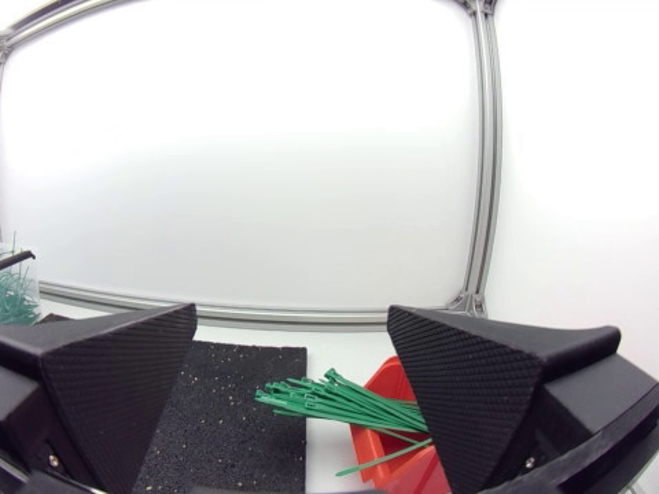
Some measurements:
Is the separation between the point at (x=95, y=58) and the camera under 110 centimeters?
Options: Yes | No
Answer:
Yes
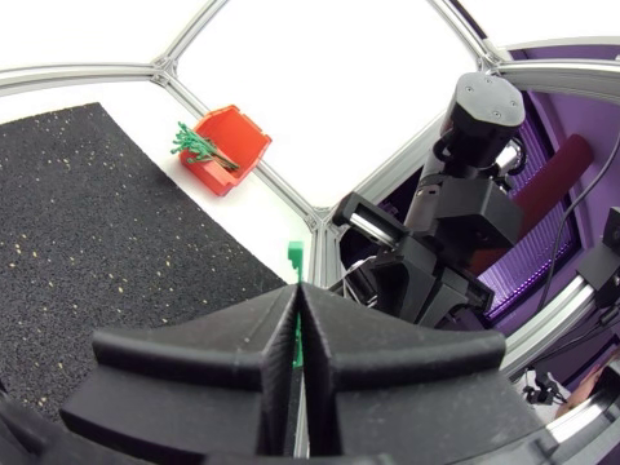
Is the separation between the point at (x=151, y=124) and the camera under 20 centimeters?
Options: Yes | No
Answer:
No
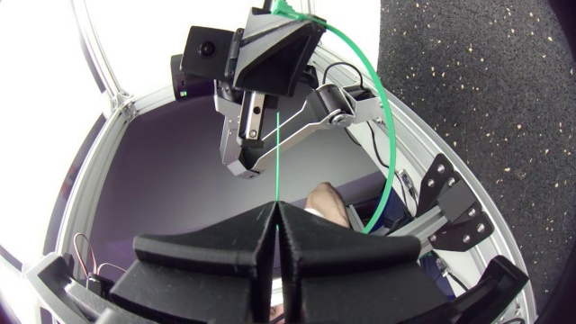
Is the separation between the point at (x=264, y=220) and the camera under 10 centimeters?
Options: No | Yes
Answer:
Yes
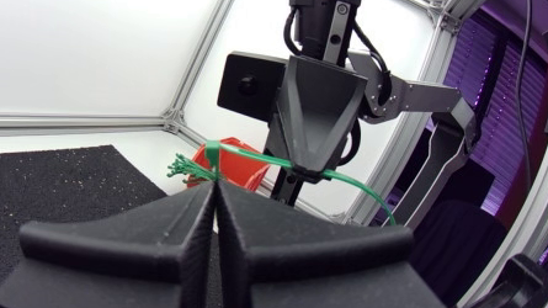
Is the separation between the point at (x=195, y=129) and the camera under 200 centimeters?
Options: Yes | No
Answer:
Yes
